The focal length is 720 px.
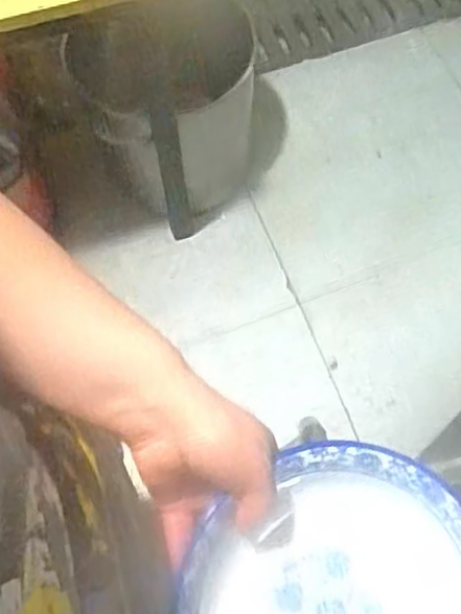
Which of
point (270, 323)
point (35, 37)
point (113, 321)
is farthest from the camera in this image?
point (270, 323)

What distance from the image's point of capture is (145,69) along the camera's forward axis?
122.8 cm

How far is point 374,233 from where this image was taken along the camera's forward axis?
153.6cm

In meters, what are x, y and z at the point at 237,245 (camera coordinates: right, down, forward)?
(0.019, -0.135, 1.536)

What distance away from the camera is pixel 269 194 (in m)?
1.55

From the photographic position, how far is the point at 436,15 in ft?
5.99

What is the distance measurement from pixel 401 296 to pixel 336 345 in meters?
0.19

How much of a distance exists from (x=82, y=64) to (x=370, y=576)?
0.98 meters

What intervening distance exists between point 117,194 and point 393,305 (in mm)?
620

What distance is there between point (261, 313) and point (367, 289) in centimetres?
23.4

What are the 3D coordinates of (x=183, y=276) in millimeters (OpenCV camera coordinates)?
(-92, -70, 1505)

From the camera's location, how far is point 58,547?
366 mm

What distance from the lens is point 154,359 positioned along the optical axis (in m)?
0.45

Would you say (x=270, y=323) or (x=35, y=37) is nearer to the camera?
(x=35, y=37)

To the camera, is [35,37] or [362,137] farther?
[362,137]

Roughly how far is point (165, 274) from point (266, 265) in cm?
20.7

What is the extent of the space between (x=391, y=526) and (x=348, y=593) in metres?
0.05

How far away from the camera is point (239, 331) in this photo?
147.2 centimetres

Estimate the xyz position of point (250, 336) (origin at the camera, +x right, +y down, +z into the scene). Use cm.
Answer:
(4.4, 5.2, 147.5)

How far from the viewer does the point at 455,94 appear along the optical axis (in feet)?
5.25

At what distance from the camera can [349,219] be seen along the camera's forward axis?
154.4 centimetres

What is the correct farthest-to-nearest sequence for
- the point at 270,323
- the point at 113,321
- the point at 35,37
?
the point at 270,323 > the point at 35,37 > the point at 113,321
